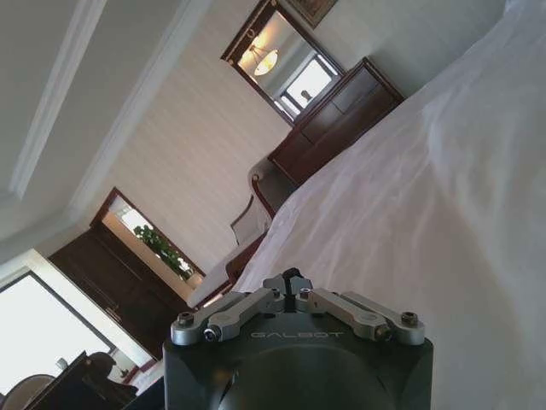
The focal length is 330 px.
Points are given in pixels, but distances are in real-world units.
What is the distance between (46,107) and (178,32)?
1.42m

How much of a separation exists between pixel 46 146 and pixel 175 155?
128.6 cm

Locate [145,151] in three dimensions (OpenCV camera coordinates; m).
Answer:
(-1.515, -0.686, 4.077)

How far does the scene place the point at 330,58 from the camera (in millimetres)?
2966

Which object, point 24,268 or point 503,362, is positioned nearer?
point 503,362

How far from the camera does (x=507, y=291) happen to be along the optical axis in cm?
22.6

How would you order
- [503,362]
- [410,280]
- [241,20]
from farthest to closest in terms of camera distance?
[241,20] > [410,280] > [503,362]

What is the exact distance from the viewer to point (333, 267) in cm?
47.0

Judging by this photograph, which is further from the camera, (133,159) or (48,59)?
(133,159)

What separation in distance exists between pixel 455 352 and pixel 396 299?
86mm

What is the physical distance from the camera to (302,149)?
293.6 centimetres

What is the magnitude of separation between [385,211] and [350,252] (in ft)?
0.26

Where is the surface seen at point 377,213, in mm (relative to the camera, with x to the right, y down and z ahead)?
(159, 9, 492)

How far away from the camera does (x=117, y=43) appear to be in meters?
2.86

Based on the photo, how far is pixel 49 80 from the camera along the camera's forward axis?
107.57 inches

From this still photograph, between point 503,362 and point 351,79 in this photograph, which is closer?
point 503,362

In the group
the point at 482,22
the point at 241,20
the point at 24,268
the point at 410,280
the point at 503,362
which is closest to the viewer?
the point at 503,362

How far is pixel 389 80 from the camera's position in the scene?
2.52 m

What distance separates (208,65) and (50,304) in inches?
159.60

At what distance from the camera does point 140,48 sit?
3.17 m

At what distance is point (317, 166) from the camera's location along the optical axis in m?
2.95

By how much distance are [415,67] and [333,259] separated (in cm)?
287.0

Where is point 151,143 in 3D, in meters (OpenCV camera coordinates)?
(-1.414, -0.776, 4.000)
